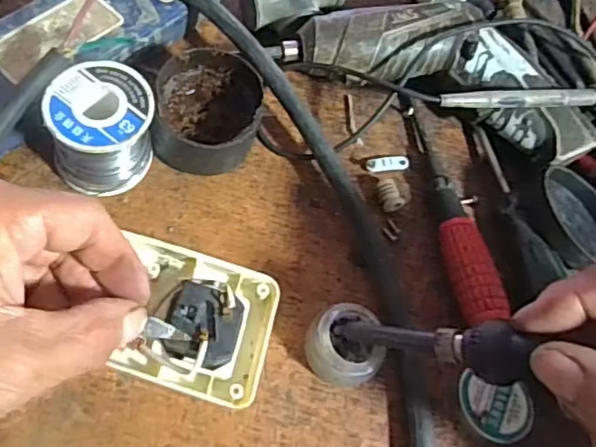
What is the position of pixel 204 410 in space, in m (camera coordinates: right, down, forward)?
(-0.044, 0.080, 0.274)

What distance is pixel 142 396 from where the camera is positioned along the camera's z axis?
27.1cm

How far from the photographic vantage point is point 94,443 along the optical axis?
259 millimetres

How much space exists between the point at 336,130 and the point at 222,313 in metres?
0.139

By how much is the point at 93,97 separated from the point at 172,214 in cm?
7.4

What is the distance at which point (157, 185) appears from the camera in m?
0.311

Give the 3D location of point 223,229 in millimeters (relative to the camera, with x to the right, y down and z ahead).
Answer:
(-41, 2, 309)

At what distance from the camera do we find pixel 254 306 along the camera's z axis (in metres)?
0.290

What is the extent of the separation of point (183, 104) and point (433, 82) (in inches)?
6.25

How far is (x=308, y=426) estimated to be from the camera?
0.284m

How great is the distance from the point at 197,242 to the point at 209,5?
135 mm

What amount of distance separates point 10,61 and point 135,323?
15.6 cm

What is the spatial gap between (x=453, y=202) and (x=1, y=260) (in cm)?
23.0

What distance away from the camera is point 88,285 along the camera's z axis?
9.66 inches

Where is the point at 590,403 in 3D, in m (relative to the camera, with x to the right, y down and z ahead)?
(0.090, 0.054, 0.213)

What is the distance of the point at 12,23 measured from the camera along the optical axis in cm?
29.4

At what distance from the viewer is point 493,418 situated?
0.292 metres

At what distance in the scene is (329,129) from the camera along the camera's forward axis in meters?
0.350
